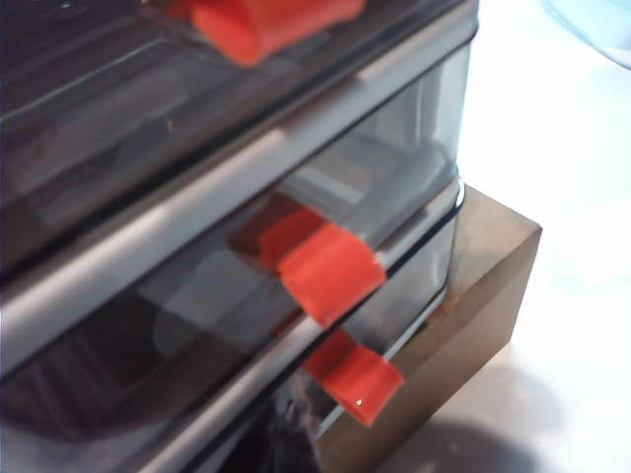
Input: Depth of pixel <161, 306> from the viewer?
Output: 7.3 cm
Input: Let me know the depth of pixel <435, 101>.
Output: 10.0 cm
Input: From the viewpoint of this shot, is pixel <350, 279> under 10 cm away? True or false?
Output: True
